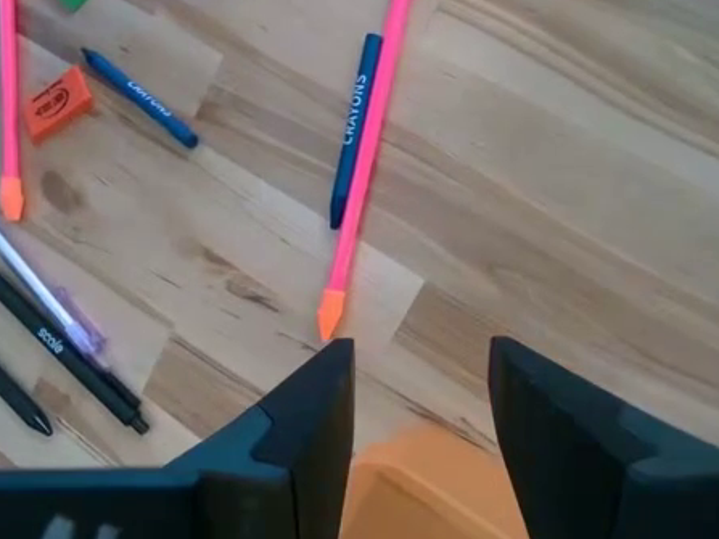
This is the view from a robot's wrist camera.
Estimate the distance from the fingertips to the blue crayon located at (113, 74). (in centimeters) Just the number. 25.6
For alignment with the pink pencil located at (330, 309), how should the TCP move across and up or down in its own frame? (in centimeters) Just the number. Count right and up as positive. -3.2, -4.7
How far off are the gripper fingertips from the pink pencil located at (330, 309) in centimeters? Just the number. 13.9
